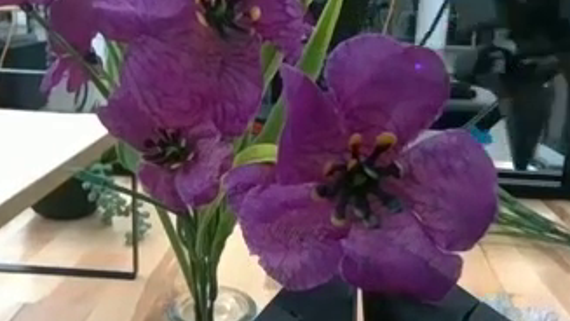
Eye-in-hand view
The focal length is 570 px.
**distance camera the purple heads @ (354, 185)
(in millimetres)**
about 87 millimetres

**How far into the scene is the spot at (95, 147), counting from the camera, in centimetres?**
about 38.7 centimetres

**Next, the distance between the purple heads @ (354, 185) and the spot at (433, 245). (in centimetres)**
about 1.5 centimetres

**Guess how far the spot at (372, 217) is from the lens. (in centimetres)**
about 8.6 centimetres

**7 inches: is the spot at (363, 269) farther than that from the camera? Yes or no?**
no

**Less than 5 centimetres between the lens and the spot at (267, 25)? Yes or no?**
no

